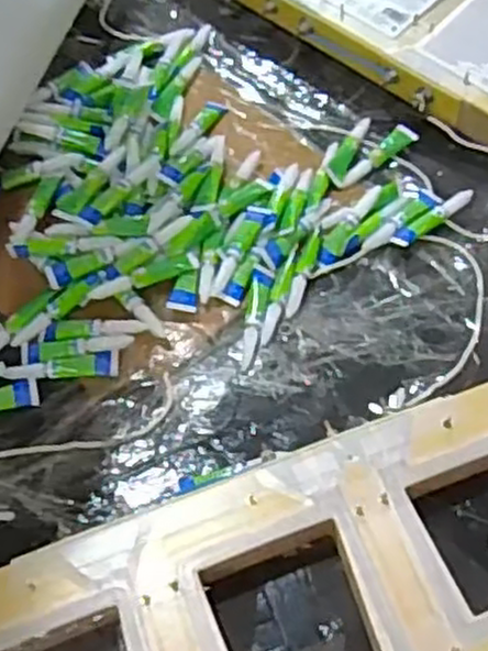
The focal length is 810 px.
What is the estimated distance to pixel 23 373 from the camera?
1.930 ft

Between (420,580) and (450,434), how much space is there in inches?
3.77

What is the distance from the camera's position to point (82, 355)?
23.16 inches

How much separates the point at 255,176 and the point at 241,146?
3.7 centimetres

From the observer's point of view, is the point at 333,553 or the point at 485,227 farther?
the point at 485,227

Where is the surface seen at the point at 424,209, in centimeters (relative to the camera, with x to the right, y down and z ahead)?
(14.4, -9.2, 63.5)

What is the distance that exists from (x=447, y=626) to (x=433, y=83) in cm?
44.1

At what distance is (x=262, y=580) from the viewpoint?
19.76 inches

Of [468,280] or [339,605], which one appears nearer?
[339,605]

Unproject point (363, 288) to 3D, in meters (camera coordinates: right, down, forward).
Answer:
(0.092, -0.028, 0.616)

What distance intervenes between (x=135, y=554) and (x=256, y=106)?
0.408 metres

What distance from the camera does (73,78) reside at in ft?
2.358

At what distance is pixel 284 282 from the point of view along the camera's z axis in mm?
610

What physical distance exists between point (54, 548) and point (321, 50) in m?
0.493

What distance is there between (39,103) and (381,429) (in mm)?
403

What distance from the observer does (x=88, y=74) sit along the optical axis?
0.720 m

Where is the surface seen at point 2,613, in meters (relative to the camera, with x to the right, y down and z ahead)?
(-0.136, 0.163, 0.474)

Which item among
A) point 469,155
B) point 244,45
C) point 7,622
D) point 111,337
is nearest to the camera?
point 7,622

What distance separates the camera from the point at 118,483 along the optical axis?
0.551m

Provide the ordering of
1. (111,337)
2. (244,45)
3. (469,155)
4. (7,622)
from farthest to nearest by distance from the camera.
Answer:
1. (244,45)
2. (469,155)
3. (111,337)
4. (7,622)

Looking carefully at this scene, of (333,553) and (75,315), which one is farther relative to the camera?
(75,315)

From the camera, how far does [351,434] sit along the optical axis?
0.519 meters

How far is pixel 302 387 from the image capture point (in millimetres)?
579
